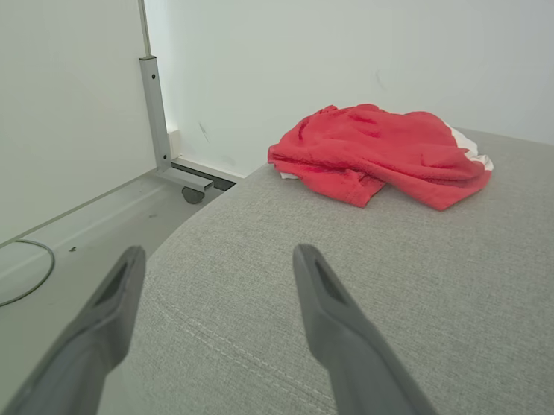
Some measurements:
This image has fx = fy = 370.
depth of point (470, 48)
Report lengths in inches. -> Looks like 27 in.
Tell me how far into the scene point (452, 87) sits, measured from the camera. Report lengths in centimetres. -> The camera is 71 cm from point (452, 87).
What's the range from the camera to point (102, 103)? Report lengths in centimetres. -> About 80 cm from the camera.
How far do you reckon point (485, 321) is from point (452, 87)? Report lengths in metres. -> Somewhere around 0.57 m.
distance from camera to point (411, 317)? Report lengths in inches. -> Close to 10 in.
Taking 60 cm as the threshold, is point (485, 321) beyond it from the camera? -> no
